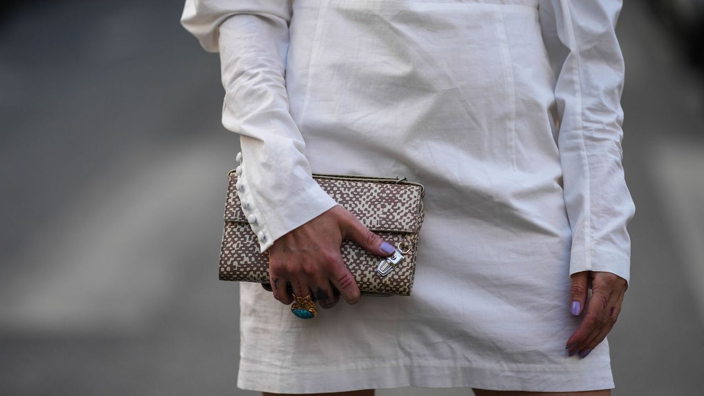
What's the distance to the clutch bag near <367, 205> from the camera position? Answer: approx. 1165 mm
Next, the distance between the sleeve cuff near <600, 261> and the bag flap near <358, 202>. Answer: approx. 312 mm
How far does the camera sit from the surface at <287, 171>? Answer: approx. 1133 mm
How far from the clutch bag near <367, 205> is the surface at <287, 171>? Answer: approx. 107 mm
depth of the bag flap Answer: approx. 1167 mm
